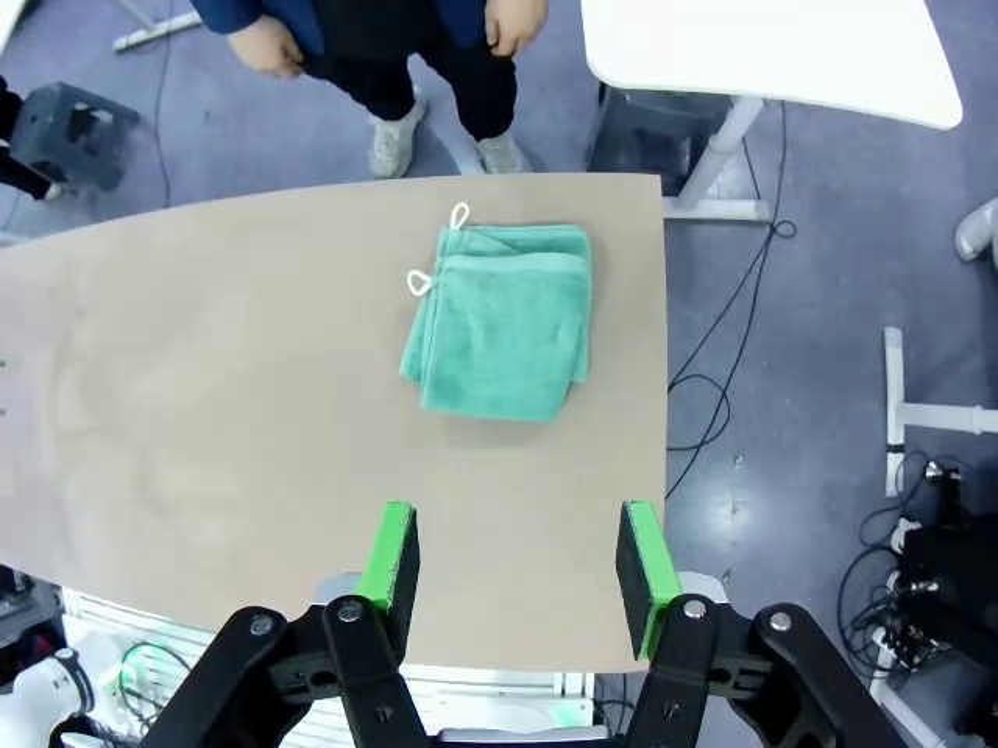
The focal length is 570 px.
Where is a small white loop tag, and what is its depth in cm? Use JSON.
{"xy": [414, 276], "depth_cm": 65.1}
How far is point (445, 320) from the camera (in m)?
0.602
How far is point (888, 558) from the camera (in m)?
1.411
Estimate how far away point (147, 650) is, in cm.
83.7
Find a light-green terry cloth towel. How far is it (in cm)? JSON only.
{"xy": [496, 349], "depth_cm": 58.9}
